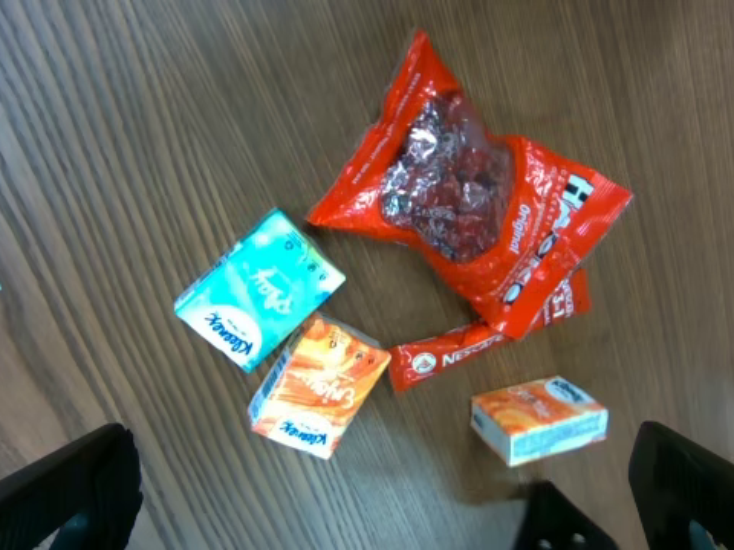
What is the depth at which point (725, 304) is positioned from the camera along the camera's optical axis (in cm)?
39.5

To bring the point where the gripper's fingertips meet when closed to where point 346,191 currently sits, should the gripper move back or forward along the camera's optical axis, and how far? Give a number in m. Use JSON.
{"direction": "forward", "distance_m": 0.159}

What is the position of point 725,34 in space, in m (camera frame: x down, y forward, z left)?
(-0.168, 0.334, -0.250)

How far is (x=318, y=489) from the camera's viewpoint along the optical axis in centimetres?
32.6

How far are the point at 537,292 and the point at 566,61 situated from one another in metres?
0.15

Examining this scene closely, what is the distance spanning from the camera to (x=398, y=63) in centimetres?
27.6

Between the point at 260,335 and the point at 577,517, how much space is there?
0.790ft

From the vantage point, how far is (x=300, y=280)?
26.0 cm

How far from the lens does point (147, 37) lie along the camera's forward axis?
0.24 m

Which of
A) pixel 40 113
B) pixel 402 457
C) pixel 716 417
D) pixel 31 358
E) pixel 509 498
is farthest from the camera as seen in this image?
pixel 716 417

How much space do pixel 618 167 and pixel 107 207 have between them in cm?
31.6

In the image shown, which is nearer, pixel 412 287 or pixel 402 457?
pixel 412 287

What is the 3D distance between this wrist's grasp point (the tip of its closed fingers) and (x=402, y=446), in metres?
0.26

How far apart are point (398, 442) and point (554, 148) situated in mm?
220

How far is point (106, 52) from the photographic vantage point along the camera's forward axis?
23.7cm

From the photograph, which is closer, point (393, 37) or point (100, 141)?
point (100, 141)

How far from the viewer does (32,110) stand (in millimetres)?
234

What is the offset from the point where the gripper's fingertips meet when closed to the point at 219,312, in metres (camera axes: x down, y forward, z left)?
(-0.015, 0.157, 0.076)

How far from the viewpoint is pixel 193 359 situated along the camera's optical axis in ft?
0.93

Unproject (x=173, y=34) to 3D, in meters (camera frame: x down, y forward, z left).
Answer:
(-0.117, 0.243, 0.093)

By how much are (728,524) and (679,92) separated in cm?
35.4

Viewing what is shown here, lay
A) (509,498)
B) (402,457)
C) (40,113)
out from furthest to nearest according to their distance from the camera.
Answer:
(509,498) > (402,457) > (40,113)

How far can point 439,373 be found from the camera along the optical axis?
33.0 cm

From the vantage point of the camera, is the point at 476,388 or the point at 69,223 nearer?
the point at 69,223

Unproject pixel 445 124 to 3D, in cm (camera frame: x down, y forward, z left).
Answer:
(-7.8, 25.7, -4.1)

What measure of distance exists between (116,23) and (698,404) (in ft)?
1.63

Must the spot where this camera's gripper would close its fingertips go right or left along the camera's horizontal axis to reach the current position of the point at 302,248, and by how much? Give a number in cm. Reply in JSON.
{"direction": "left", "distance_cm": 3.6}
